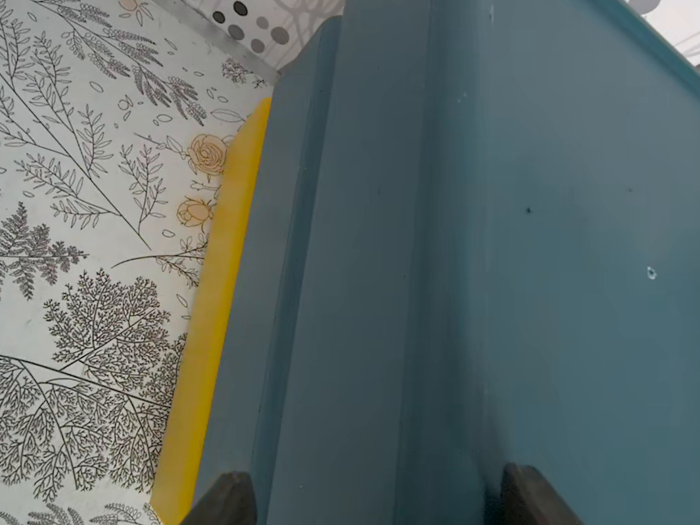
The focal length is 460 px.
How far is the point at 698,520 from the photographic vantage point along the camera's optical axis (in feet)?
0.473

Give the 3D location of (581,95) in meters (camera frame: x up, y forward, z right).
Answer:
(0.055, 0.156, 0.082)

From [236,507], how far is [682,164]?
203mm

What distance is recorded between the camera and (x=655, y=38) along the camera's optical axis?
0.610ft

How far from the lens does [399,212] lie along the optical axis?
0.365ft

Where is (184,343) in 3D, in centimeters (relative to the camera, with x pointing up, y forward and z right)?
(-4.4, 28.2, -9.7)

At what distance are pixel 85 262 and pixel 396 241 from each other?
0.716ft

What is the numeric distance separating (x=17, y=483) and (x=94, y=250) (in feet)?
0.360

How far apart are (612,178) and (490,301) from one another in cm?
8.0

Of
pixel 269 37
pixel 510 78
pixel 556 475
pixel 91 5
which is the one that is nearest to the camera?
pixel 556 475

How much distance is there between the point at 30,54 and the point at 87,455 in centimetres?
20.7

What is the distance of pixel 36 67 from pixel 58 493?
212 millimetres

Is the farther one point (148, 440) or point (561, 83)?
point (148, 440)

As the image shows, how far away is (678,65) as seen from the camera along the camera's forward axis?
19.6cm

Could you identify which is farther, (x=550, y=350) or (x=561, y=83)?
(x=561, y=83)

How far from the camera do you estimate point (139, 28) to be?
0.296 meters

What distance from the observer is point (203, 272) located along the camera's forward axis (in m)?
0.274

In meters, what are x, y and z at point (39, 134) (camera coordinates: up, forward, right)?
(0.067, 0.257, -0.170)

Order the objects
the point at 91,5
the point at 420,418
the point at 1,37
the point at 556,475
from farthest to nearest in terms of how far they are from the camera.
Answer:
1. the point at 91,5
2. the point at 1,37
3. the point at 556,475
4. the point at 420,418

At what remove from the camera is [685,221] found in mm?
178

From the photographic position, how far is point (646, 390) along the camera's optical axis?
0.143m

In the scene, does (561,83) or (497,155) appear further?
(561,83)

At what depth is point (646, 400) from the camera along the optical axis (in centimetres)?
14.2
